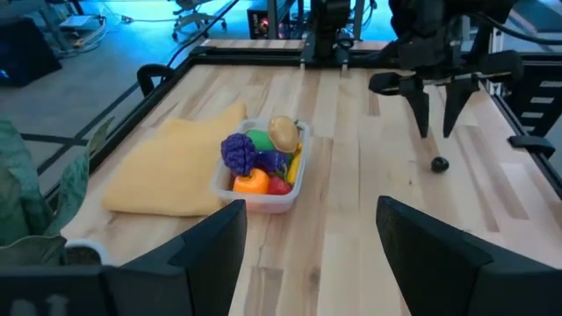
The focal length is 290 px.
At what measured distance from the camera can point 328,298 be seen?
0.313 m

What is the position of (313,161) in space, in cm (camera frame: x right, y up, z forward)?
(4.9, -0.1, 47.9)

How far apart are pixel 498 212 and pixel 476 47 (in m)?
0.461

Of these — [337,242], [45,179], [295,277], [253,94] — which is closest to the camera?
[295,277]

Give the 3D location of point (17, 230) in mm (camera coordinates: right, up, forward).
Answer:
(-208, -54, 220)

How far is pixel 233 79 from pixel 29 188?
0.548 m

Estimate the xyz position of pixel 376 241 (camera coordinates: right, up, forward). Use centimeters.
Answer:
(11.8, -10.3, 36.1)

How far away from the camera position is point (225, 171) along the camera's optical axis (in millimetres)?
404

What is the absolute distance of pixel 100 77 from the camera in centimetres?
289.0

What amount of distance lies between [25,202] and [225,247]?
24.6cm

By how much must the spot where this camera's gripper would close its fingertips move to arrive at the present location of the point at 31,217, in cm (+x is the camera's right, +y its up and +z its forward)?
(-22.0, -2.7, 12.4)

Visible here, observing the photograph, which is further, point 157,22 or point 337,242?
point 157,22

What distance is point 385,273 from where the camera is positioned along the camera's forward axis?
331mm

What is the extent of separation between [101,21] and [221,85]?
4.802 metres

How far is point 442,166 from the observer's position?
1.435 ft

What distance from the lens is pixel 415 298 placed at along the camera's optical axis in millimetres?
80

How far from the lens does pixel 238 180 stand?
0.389m

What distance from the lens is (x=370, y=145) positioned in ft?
1.646

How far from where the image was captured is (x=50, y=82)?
287.9 centimetres

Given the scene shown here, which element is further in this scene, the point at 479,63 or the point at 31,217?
the point at 479,63

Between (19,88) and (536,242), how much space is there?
12.901 feet

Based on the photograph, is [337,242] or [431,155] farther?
[431,155]

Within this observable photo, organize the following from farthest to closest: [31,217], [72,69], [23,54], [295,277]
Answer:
1. [72,69]
2. [23,54]
3. [295,277]
4. [31,217]

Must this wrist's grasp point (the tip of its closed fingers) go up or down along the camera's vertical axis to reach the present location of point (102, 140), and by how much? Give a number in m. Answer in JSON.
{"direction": "up", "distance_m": 0.035}

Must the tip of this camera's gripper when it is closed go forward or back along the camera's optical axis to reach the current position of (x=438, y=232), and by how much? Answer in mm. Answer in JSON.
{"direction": "back", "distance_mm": 35}

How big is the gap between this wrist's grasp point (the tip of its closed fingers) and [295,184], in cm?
26.7

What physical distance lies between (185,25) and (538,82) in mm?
3949
